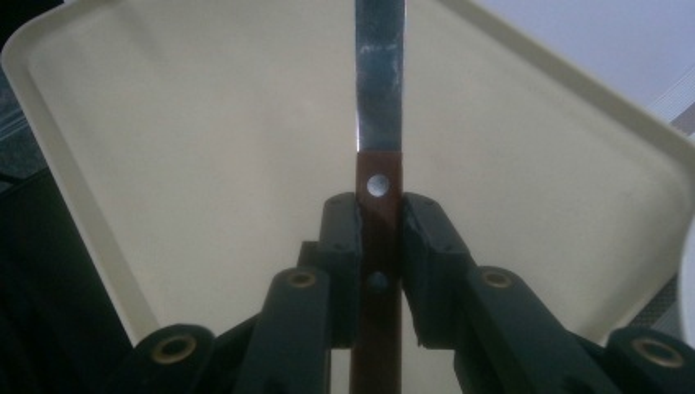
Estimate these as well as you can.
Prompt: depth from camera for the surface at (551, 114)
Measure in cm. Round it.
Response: 20 cm.

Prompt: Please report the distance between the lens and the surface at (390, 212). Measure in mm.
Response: 91 mm.

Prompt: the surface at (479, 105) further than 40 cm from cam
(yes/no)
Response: No.

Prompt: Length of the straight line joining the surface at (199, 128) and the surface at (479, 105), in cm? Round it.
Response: 17 cm.

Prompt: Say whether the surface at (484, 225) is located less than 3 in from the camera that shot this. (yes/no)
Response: No.

